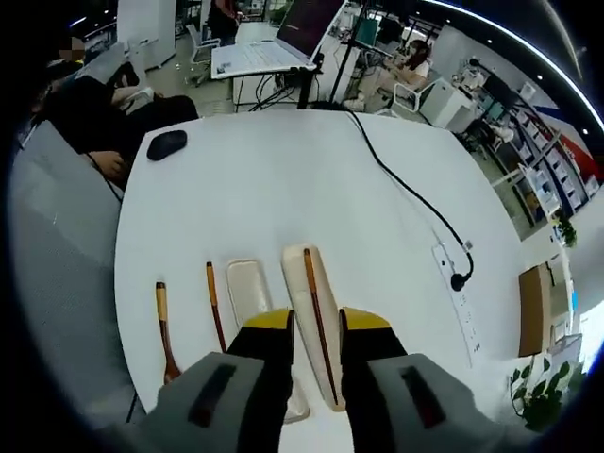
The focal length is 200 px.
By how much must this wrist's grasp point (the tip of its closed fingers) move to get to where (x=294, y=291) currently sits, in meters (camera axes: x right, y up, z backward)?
(-0.034, -0.037, -0.122)

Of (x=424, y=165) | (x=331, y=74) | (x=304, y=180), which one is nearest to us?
(x=304, y=180)

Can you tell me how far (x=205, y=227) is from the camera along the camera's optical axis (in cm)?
27.2

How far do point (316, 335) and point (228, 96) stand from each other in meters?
2.381

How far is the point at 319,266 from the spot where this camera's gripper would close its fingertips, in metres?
0.136

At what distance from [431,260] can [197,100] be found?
8.150 feet

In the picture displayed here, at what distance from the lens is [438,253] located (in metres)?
0.340

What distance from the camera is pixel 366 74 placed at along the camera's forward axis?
4.956 feet

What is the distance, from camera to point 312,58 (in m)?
0.378

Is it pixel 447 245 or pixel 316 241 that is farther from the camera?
pixel 447 245

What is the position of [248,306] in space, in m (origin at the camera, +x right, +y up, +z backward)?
(-0.082, -0.111, -0.232)

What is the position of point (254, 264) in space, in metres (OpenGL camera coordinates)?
(-0.079, -0.061, -0.261)

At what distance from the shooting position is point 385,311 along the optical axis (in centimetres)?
26.4

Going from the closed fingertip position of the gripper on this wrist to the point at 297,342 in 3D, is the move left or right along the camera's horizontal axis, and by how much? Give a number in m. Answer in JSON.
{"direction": "left", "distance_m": 0.030}

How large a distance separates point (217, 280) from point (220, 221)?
0.301ft

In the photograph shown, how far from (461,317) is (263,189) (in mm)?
450

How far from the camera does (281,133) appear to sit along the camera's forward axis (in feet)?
1.356

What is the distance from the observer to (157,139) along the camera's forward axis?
0.979ft

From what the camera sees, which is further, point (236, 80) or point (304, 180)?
point (236, 80)

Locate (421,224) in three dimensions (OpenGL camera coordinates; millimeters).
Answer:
(224, -7, -367)

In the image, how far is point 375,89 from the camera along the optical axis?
63.33 inches

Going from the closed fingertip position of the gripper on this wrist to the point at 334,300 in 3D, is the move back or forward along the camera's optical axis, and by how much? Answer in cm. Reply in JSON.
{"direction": "forward", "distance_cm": 11.1}

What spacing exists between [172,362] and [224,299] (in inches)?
4.96

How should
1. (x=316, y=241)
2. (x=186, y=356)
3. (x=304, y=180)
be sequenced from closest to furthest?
(x=186, y=356) → (x=316, y=241) → (x=304, y=180)

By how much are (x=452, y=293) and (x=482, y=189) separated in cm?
50.7

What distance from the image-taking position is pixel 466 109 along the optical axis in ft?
7.741

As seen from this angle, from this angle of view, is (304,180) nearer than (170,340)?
No
